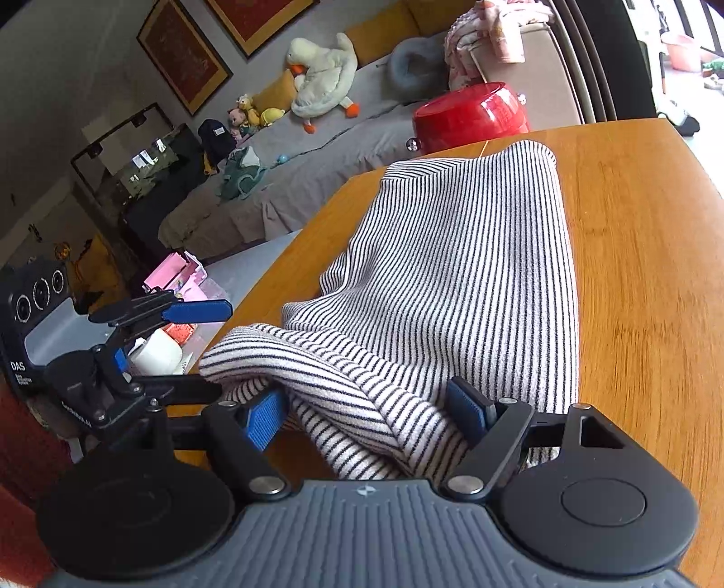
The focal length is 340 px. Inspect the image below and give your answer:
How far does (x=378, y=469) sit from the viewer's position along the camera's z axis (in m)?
0.119

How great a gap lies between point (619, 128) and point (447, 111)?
364 millimetres

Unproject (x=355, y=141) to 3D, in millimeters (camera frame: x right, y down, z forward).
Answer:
(-41, -661, 1236)

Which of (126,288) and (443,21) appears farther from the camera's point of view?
(126,288)

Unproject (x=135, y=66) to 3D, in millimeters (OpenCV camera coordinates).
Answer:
(-2166, -2250, 1971)

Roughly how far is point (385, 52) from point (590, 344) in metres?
1.763

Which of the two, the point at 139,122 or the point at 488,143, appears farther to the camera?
the point at 139,122

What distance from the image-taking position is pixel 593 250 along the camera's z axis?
194 mm

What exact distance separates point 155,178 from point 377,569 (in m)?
3.216

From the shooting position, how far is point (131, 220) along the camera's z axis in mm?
2051

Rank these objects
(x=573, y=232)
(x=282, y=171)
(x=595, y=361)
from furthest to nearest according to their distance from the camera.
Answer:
(x=282, y=171)
(x=573, y=232)
(x=595, y=361)

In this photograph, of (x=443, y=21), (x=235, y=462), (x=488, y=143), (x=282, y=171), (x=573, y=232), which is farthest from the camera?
(x=282, y=171)

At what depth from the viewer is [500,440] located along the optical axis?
7.1 cm

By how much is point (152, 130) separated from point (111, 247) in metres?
1.130

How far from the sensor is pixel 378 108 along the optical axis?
1.469 m

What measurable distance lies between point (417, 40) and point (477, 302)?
1498 mm

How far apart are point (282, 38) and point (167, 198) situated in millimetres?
1516

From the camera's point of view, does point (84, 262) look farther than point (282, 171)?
Yes

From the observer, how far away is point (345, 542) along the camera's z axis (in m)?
0.041

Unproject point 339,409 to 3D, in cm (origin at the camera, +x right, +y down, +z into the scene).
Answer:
(-1.0, 3.9, 12.3)

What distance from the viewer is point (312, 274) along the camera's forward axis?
38.3cm

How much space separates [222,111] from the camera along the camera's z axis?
2140 millimetres

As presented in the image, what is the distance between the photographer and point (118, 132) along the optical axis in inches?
81.13
